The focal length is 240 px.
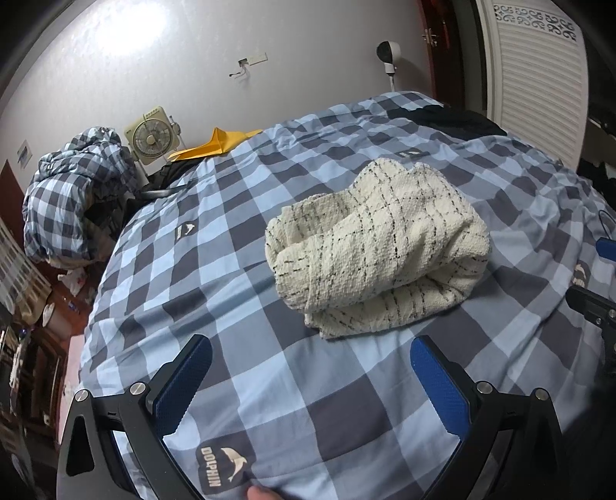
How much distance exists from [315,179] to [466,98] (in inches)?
114.95

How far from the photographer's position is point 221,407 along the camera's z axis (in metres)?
0.251

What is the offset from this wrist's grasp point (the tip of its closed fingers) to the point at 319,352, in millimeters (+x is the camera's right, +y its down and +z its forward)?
(10, 72, 150)

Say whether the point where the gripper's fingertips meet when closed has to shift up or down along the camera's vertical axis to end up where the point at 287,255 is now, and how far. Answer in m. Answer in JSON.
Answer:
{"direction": "up", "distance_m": 0.046}

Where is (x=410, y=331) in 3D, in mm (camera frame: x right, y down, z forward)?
(124, 82, 273)

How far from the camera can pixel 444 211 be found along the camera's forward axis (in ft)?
0.764

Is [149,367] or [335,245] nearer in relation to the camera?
[335,245]

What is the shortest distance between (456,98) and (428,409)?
296.8 cm

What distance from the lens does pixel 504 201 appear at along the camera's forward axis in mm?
369

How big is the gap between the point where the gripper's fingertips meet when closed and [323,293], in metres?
0.100

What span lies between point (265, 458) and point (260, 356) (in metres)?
0.135

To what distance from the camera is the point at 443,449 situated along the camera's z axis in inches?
6.41

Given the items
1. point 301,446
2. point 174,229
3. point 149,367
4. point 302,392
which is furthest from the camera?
point 174,229

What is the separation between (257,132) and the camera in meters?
0.882

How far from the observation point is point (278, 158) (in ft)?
2.275

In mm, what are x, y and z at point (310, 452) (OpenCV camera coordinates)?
(-2, 200, 198)

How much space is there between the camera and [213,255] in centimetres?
45.7

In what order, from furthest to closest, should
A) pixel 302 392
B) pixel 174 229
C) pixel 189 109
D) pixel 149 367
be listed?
pixel 189 109, pixel 174 229, pixel 149 367, pixel 302 392

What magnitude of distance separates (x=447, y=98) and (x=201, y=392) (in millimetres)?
2922

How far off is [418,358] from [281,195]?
50.4 cm

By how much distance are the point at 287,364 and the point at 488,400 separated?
0.248 metres

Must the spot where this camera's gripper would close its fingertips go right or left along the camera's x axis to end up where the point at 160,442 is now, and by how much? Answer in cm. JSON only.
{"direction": "left", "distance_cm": 4.1}

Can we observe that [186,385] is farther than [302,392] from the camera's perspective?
No

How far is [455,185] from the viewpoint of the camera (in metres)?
0.434

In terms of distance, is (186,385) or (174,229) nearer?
(186,385)

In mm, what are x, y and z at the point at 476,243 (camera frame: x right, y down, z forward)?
(173, -24, 206)

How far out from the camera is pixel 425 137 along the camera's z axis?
1.981 ft
